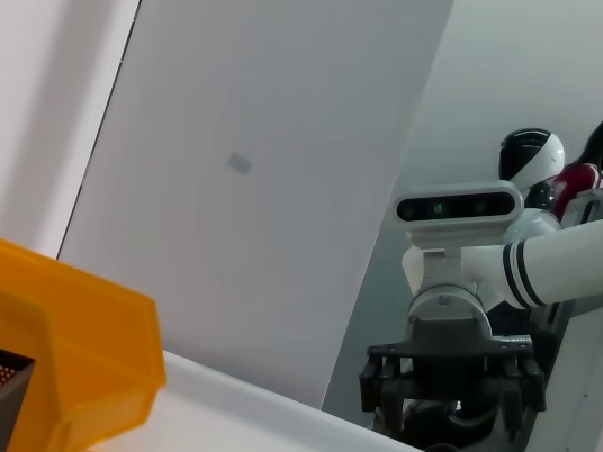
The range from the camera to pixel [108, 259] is 0.909 m.
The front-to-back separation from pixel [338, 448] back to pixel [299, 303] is 0.167 m.
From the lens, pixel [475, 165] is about 2.286 m away.
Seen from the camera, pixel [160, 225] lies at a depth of 0.902 m.
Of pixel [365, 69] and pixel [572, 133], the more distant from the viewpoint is pixel [572, 133].
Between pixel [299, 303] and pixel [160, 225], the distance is 0.210 m.
